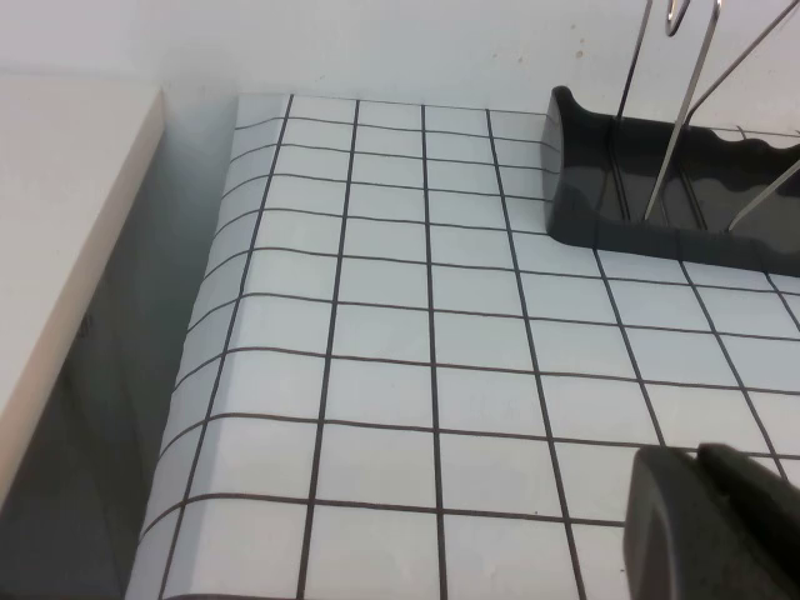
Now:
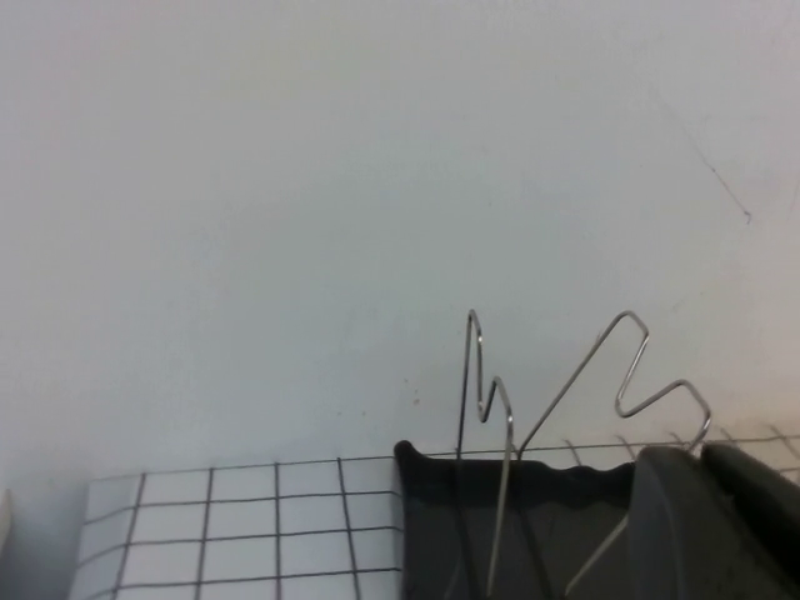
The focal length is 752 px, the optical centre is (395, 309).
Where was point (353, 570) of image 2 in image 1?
[500, 194]
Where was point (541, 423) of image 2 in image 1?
[715, 96]
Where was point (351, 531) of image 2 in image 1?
[499, 166]
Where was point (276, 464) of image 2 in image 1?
[423, 105]
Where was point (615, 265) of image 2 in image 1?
out of view
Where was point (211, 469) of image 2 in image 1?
[358, 100]
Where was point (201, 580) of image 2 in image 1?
[352, 180]
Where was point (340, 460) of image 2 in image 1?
[489, 110]
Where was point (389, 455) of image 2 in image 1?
[540, 113]
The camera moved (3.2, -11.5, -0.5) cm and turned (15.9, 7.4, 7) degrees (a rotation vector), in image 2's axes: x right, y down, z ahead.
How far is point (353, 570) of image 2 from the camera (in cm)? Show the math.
Same point in image 1: (500, 194)
Lens distortion: small
Without the rotation = (500, 194) rotated by (-15.9, -7.4, -7) degrees = (400, 398)
Parallax in y = 398 − 570 = -172 px
Pixels from centre = 398 − 309 = 89 px
Depth = (focal length × move down − pixels from centre × move ahead) ÷ parallax = (752 × (-11.5) − 89 × (-0.5)) ÷ (-172) = (-8648 − (-44.5)) ÷ (-172) = -8603.5 ÷ (-172) = 50.0 cm
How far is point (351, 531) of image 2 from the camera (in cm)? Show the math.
Same point in image 1: (499, 166)
Lens distortion: small
Without the rotation = (499, 166) rotated by (-15.9, -7.4, -7) degrees = (395, 371)
Parallax in y = 371 − 531 = -160 px
Pixels from centre = 371 − 309 = 62 px
Depth = (focal length × move down − pixels from centre × move ahead) ÷ parallax = (752 × (-11.5) − 62 × (-0.5)) ÷ (-160) = (-8648 − (-31)) ÷ (-160) = -8617 ÷ (-160) = 53.9 cm
